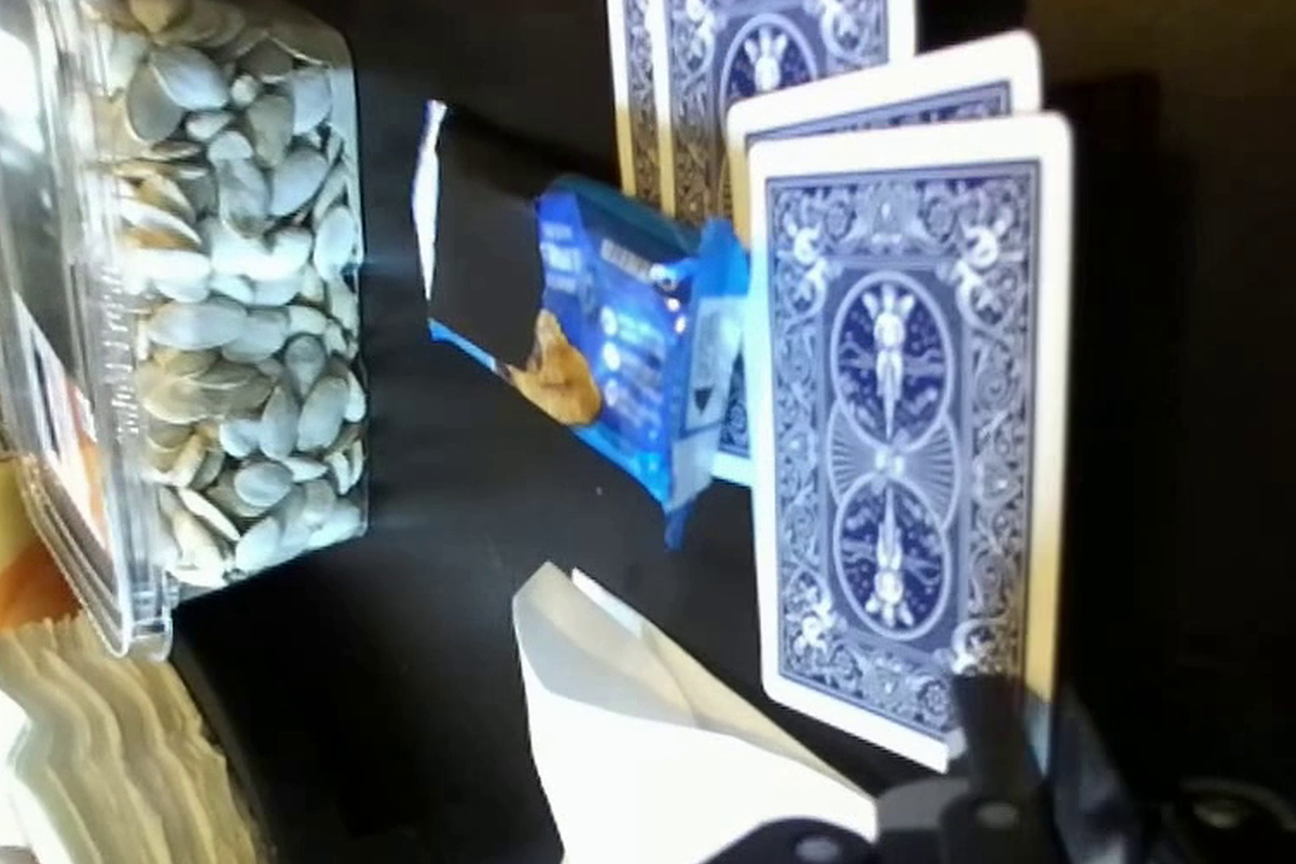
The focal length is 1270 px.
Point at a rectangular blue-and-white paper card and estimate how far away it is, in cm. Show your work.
Location: (889, 454)
Endpoints: (905, 755), (911, 126)
Apparent span = √((911 − 905)² + (755 − 126)²) = 629 px
True span ≈ 9.4 cm
Depth = focal length × true span ÷ apparent span = 1270 × 9.4 ÷ 629 = 19.0 cm
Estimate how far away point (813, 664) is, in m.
0.216
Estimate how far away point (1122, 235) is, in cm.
16.4
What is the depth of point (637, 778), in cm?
25.6
